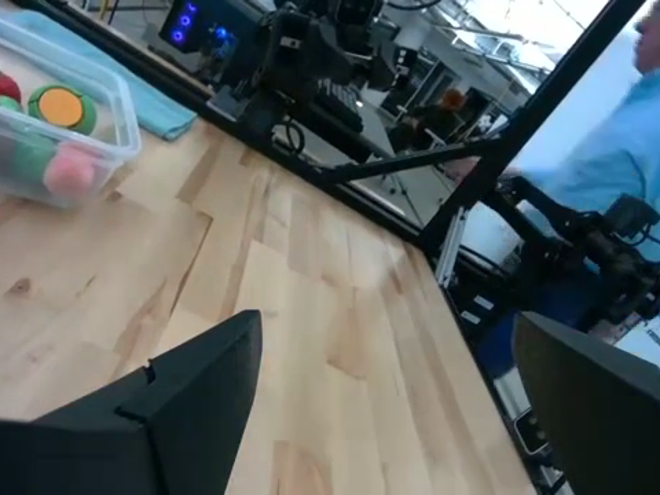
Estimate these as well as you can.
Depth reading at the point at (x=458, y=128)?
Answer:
3557 millimetres
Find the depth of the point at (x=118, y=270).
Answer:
329 millimetres
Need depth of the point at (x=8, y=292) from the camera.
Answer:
262 millimetres
